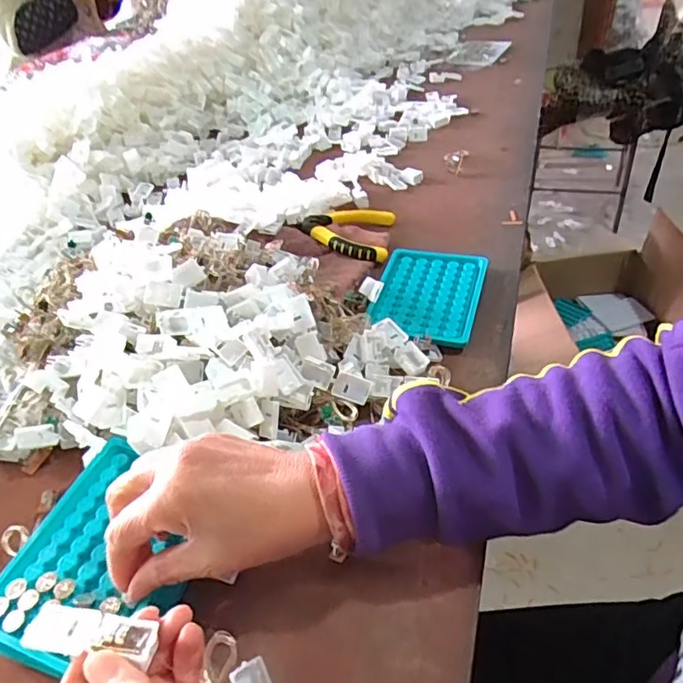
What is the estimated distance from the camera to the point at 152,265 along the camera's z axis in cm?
45.5

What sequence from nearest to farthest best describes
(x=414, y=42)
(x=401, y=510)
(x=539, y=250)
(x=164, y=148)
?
(x=401, y=510)
(x=164, y=148)
(x=414, y=42)
(x=539, y=250)

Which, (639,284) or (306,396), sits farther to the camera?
(639,284)

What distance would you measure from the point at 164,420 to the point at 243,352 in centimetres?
7.4

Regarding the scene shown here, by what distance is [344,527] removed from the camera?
0.284 m

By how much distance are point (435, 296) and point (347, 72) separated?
60.8cm

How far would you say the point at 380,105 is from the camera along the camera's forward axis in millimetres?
893

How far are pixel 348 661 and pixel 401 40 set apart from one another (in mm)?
1144

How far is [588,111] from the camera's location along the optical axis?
5.666ft

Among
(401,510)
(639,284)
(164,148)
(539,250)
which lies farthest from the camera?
(539,250)

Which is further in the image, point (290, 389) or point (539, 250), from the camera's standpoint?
point (539, 250)

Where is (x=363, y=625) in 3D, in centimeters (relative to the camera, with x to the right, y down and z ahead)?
(1.3, 16.2, 32.3)

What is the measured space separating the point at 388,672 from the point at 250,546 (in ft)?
0.344

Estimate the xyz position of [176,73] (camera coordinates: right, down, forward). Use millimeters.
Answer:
(-265, -430, 909)

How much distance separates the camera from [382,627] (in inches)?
12.62

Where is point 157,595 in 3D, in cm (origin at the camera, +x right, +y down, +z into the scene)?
(-10.1, 13.9, 31.2)

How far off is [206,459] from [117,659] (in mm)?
95

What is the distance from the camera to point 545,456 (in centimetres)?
29.3

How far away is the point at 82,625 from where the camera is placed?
0.252 meters

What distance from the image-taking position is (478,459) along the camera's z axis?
0.292 m

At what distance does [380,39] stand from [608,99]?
0.954 metres

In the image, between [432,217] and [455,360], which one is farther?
[432,217]

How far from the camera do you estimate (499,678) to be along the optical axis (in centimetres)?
51.2
